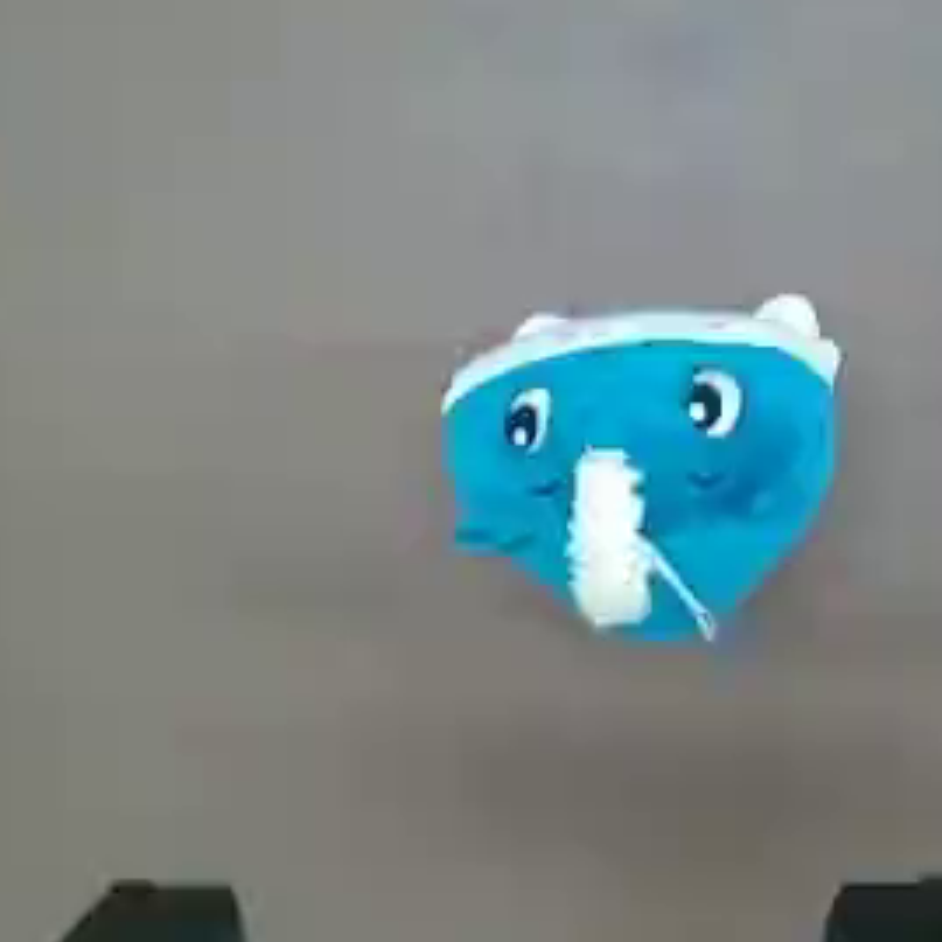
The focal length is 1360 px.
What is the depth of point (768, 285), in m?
0.604
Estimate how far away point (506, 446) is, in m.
0.452
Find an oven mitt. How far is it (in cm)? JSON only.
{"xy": [642, 456], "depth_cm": 43.1}
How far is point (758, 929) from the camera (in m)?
0.647
